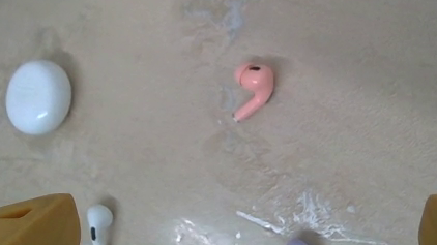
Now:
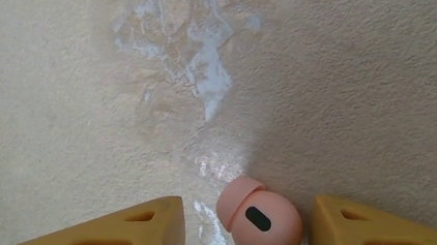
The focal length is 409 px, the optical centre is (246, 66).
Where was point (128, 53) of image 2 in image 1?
[191, 16]
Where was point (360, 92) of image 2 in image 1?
[299, 20]
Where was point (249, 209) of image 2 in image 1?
[248, 66]
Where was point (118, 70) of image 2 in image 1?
[184, 25]
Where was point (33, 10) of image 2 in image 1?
[136, 0]
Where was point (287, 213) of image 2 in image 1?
[266, 70]
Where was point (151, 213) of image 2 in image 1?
on the gripper
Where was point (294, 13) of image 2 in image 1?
out of view
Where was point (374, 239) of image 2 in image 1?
on the gripper
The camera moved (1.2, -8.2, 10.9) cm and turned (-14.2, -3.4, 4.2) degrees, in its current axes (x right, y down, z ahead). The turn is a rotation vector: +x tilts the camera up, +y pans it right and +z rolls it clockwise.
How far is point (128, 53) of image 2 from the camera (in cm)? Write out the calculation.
In image 1: (191, 16)
Lens distortion: small
Without the rotation = (191, 16) rotated by (14.2, 3.4, -4.2) degrees = (205, -88)
Shift in y = -88 - 53 = -141 px
Pixels from centre = -88 - 66 = -154 px
Depth = (focal length * move down - pixels from centre * move ahead) / shift = (409 * (-8.2) - (-154) * 10.9) / (-141) = (-3353.8 - (-1678.6)) / (-141) = -1675.2 / (-141) = 11.9 cm
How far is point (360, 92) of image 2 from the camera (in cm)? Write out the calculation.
In image 1: (299, 20)
Lens distortion: small
Without the rotation = (299, 20) rotated by (14.2, 3.4, -4.2) degrees = (320, -94)
Shift in y = -94 - 92 = -186 px
Pixels from centre = -94 - 66 = -160 px
Depth = (focal length * move down - pixels from centre * move ahead) / shift = (409 * (-8.2) - (-160) * 10.9) / (-186) = (-3353.8 - (-1744)) / (-186) = -1609.8 / (-186) = 8.7 cm
